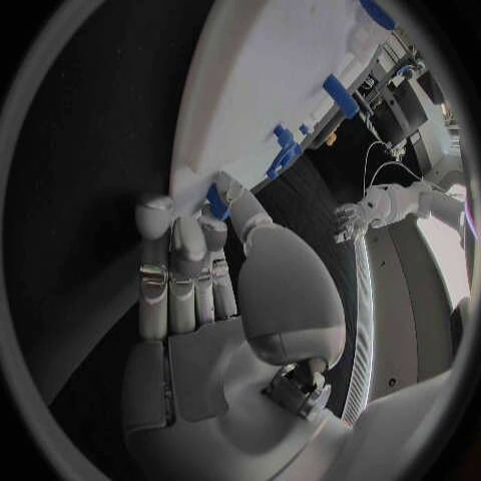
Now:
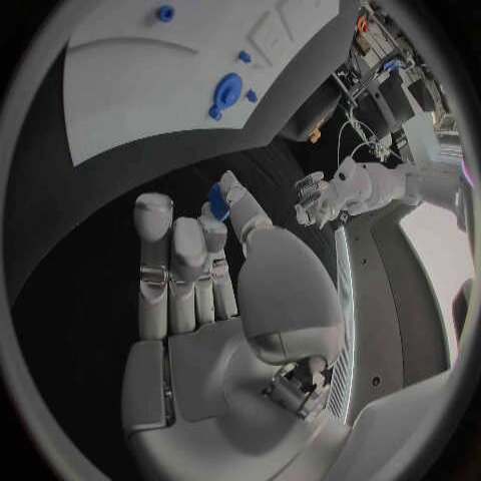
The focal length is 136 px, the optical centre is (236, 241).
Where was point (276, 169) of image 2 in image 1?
[295, 177]
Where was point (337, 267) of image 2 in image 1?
[356, 267]
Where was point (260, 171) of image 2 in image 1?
[281, 183]
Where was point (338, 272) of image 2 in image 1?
[357, 272]
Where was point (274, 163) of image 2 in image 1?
[293, 171]
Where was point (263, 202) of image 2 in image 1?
[286, 215]
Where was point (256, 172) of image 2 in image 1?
[277, 185]
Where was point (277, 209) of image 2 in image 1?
[299, 220]
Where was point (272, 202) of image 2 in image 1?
[294, 213]
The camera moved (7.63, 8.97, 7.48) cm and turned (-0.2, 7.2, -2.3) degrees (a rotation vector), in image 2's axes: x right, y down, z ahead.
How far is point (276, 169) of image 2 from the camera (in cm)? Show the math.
In image 1: (295, 177)
Lens distortion: too large to triangulate
Depth ~ 154.3 cm
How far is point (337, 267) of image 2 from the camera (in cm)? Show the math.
In image 1: (356, 267)
Lens distortion: too large to triangulate
Depth ~ 196.0 cm
